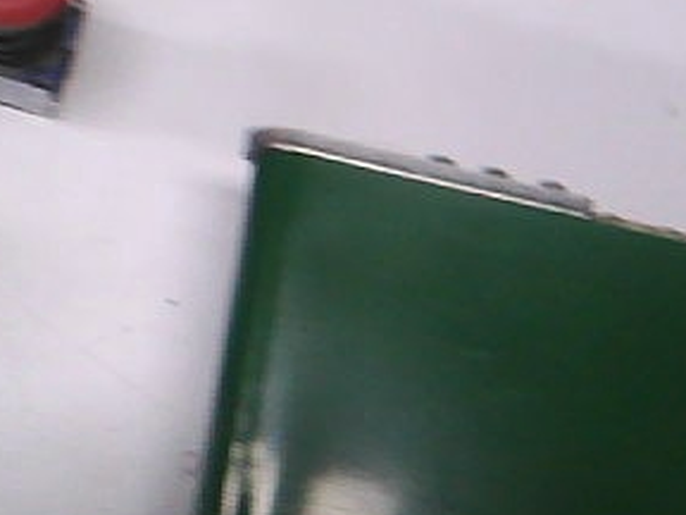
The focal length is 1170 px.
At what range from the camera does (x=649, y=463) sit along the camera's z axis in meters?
0.270

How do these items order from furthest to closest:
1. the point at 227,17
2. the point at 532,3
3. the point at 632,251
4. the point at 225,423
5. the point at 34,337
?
the point at 532,3 → the point at 227,17 → the point at 34,337 → the point at 632,251 → the point at 225,423

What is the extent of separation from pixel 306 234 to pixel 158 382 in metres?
0.077

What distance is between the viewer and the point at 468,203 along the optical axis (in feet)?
0.888

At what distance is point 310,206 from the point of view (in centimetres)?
26.3

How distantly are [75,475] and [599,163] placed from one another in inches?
6.87

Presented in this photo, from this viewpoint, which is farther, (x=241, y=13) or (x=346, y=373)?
(x=241, y=13)

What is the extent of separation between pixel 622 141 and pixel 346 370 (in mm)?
145

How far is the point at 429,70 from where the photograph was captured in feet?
1.147

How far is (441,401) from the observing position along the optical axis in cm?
26.2

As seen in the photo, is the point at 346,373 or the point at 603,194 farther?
the point at 603,194

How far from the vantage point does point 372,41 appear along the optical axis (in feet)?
1.140

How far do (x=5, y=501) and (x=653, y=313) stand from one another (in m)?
0.165

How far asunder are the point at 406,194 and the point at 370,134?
78 millimetres

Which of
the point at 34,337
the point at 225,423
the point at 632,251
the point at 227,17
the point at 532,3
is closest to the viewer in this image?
the point at 225,423

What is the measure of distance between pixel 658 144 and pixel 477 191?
0.374 feet

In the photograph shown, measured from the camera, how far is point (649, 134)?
1.187 ft

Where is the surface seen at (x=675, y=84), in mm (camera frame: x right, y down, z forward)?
(105, -55, 367)

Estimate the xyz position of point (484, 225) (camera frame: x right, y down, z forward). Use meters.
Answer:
(0.033, -0.007, 0.271)

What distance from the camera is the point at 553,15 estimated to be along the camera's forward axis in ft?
1.188

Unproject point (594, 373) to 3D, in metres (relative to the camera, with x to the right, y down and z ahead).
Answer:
(0.057, 0.026, 0.271)

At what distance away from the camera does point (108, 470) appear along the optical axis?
1.017 feet

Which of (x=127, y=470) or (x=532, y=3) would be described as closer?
(x=127, y=470)
